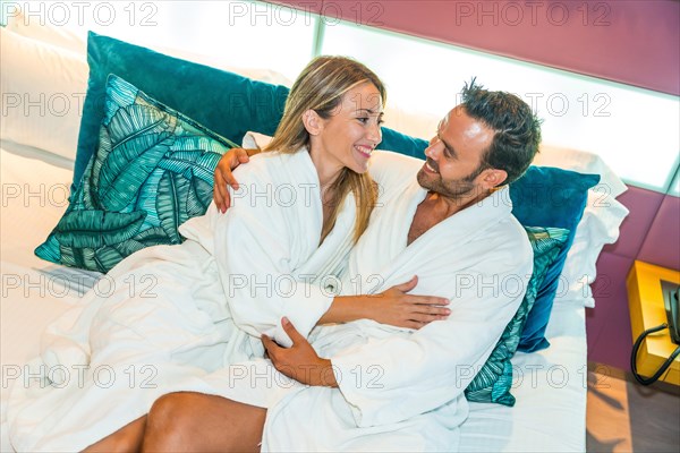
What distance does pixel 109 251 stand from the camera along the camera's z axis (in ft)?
6.58

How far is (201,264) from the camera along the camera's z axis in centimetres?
178

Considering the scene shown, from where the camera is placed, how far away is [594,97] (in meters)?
2.38

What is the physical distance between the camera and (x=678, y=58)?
2.26 metres

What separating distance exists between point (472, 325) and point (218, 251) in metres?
0.60

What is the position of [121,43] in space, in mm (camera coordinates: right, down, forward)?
(-643, -539, 2217)

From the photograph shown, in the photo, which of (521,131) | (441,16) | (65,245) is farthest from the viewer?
(441,16)

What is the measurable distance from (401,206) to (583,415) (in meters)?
0.69

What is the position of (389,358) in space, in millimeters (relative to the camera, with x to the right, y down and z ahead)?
(106, 284, 1618)

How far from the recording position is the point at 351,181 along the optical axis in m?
1.86

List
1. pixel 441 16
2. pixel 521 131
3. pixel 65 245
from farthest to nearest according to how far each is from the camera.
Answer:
pixel 441 16
pixel 65 245
pixel 521 131

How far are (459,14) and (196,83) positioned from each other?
85 cm

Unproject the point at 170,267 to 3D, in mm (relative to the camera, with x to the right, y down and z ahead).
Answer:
(-395, 97, 1756)

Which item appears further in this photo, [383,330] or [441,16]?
[441,16]

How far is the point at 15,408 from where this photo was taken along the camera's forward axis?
154 centimetres

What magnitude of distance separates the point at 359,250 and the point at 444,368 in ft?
1.22

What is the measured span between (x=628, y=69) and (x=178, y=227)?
4.72 feet

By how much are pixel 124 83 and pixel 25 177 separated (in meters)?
0.54

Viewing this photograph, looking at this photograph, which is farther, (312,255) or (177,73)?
(177,73)

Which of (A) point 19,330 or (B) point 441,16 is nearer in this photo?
(A) point 19,330

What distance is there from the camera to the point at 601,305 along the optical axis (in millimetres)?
2639

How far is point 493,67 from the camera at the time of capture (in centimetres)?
241

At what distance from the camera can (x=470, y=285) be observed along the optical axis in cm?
170
